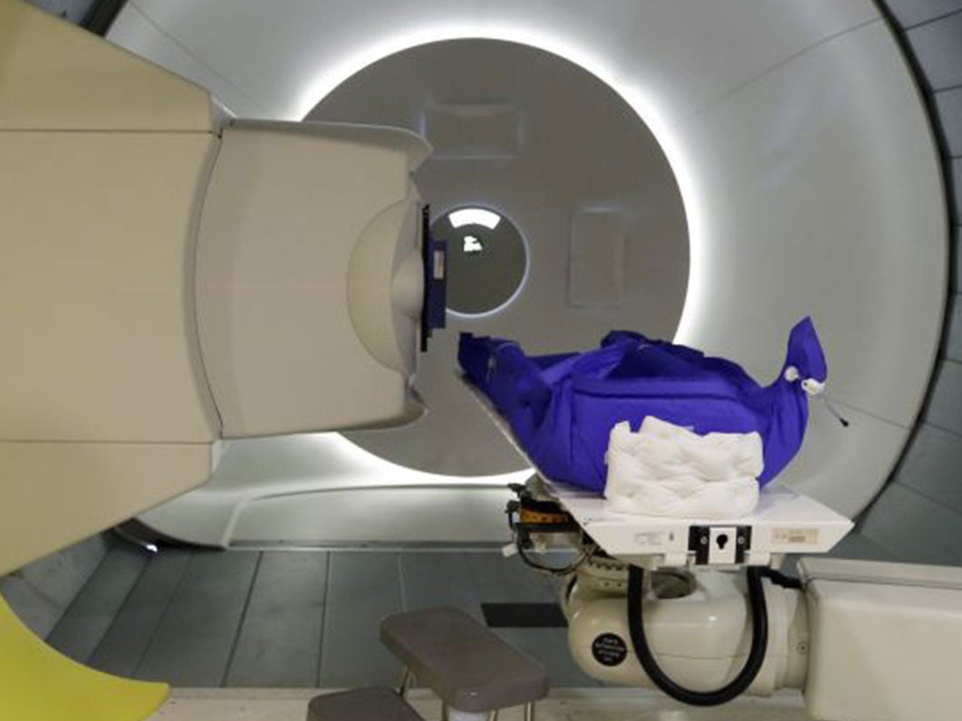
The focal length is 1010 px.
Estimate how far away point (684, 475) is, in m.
1.663
